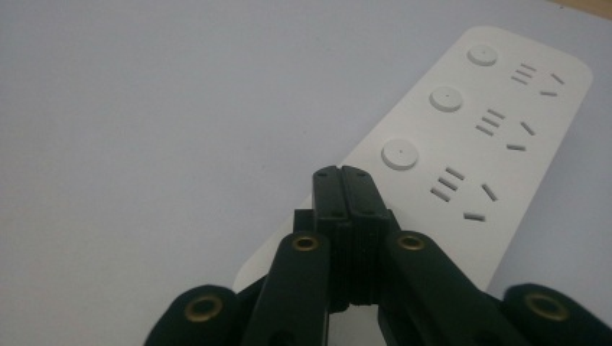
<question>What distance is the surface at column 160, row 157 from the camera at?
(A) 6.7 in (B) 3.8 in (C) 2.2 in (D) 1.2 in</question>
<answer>(A)</answer>
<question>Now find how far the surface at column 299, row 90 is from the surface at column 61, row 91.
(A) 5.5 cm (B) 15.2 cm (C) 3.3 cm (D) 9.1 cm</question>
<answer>(B)</answer>
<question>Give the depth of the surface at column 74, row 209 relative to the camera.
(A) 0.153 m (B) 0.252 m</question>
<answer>(A)</answer>
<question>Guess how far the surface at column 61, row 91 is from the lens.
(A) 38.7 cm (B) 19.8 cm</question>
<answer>(B)</answer>
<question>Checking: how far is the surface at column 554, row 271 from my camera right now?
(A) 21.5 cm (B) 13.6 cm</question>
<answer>(B)</answer>
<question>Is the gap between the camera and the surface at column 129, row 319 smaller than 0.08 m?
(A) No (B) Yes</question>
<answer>(A)</answer>
